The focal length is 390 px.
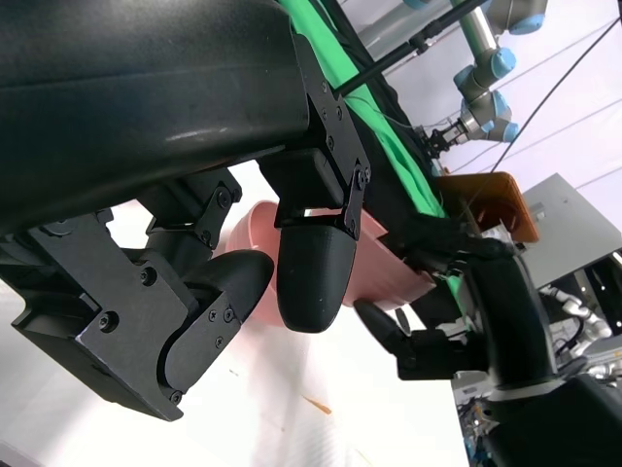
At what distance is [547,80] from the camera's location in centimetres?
195.2

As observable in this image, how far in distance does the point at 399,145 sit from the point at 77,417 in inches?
39.09

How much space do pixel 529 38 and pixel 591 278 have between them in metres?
1.86

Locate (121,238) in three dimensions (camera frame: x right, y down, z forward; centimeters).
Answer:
(-13.2, 0.4, 26.1)

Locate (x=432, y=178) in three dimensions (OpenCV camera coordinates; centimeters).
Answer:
(41.4, -19.5, 136.6)

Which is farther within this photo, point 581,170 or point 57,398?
point 581,170

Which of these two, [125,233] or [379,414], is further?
[379,414]

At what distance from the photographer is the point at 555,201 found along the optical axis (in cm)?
163.8

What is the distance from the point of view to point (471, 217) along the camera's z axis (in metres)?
1.18

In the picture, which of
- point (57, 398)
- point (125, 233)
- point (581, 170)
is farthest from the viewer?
point (581, 170)

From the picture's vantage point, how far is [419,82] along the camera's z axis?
7.312ft

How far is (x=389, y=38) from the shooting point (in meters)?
1.82

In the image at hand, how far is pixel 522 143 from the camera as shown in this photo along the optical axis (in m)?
2.12

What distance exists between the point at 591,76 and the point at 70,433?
97.48 inches

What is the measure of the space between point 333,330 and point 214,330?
1.209ft

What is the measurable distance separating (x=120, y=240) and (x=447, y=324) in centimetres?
102.7

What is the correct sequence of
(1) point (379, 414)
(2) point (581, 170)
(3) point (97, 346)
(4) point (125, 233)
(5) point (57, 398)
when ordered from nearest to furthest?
(3) point (97, 346) < (5) point (57, 398) < (4) point (125, 233) < (1) point (379, 414) < (2) point (581, 170)

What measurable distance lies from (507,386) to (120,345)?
21.1 centimetres

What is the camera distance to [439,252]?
235 millimetres

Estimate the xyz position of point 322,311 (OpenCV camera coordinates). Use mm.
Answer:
(2, 26, 130)

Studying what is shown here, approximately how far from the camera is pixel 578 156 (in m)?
2.13

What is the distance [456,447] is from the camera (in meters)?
0.62

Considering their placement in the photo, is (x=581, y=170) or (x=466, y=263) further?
(x=581, y=170)
